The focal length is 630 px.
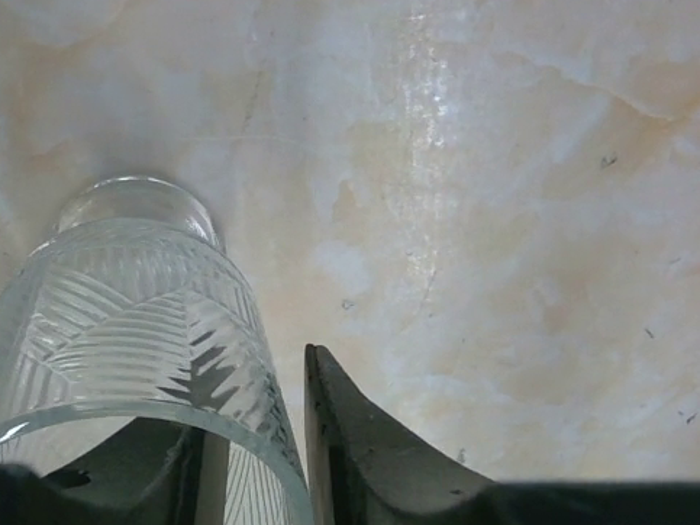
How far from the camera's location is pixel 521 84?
201 millimetres

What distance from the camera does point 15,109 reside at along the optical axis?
16.4cm

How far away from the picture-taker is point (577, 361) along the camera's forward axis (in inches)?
10.39

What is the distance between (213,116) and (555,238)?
12.8 centimetres

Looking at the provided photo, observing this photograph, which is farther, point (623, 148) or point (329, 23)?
point (623, 148)

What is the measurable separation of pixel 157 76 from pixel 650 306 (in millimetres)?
203

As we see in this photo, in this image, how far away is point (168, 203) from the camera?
0.602ft

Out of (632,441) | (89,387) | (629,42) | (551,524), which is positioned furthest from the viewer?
(632,441)

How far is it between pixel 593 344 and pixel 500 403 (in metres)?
0.043

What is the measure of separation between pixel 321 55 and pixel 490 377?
0.144m

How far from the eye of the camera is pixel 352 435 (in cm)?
9.1

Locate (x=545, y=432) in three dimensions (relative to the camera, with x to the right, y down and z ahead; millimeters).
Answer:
(83, 74, 280)

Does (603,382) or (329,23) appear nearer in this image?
(329,23)

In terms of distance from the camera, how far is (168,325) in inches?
4.49

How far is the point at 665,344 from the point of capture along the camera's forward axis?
271 mm

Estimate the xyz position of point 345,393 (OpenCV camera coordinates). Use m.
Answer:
(-0.001, 0.023, 0.110)

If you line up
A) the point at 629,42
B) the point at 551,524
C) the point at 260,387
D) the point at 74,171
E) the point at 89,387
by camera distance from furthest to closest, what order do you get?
the point at 629,42
the point at 74,171
the point at 260,387
the point at 89,387
the point at 551,524

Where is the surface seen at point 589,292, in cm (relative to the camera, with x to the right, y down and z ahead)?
(8.8, 1.1, 24.8)

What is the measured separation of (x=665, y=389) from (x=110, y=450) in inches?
10.40

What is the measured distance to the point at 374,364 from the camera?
0.783ft

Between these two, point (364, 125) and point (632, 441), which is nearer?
point (364, 125)

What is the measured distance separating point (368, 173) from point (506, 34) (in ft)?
0.185

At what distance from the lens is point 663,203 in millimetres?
237
